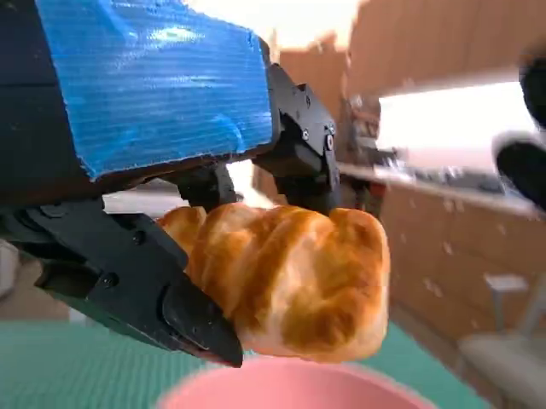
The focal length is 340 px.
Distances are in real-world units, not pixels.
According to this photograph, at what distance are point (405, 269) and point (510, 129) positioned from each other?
1073 mm

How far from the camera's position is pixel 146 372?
0.340 meters

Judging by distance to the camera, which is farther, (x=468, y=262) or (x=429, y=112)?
(x=429, y=112)

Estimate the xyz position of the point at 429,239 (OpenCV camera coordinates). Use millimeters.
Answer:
(989, 209, 2092)

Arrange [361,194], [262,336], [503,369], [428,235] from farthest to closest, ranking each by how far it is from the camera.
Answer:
[361,194] > [428,235] > [503,369] > [262,336]

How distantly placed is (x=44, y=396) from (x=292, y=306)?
30.2 centimetres

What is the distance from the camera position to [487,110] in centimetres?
213.9

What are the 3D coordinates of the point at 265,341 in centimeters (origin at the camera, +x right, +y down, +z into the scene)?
(-0.2, 4.7, 11.6)

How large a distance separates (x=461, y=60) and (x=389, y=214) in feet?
3.579

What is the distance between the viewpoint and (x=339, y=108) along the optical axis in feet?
12.039

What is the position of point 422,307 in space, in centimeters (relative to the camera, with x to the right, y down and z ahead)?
(94.3, 63.0, 208.2)

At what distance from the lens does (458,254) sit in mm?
1877

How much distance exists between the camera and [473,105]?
2241 millimetres

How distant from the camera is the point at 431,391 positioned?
14.85 inches

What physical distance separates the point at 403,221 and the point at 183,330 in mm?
2435

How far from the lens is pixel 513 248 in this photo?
5.246ft

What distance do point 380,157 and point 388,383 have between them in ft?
10.263

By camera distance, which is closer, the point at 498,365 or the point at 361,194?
the point at 498,365

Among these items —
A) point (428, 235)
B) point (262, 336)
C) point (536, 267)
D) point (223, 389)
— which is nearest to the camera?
point (262, 336)

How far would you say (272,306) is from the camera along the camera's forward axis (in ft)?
0.365

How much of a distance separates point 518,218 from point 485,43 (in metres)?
0.997

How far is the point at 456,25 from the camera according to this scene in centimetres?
201.2
